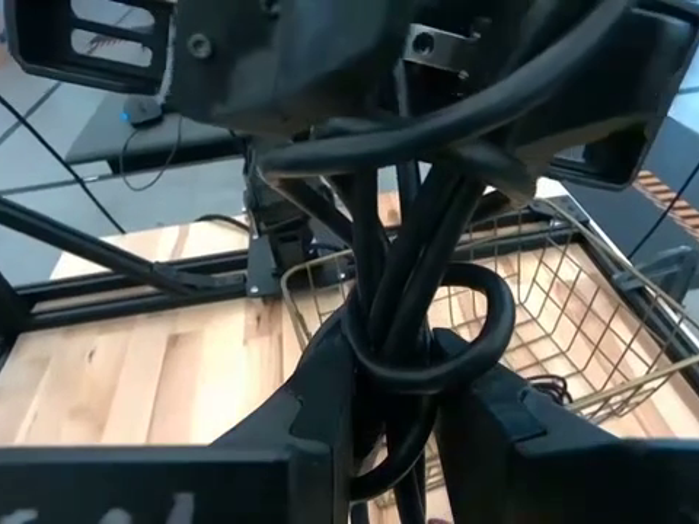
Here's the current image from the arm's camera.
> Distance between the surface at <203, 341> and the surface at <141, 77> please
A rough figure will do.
463 millimeters
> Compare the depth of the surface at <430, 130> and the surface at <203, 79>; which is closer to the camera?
the surface at <430, 130>
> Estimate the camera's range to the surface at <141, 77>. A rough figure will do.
127 millimeters
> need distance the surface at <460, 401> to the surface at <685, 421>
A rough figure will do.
457 millimeters
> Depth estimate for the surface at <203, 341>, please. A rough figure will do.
553 millimeters
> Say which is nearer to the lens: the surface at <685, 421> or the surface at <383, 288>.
the surface at <383, 288>
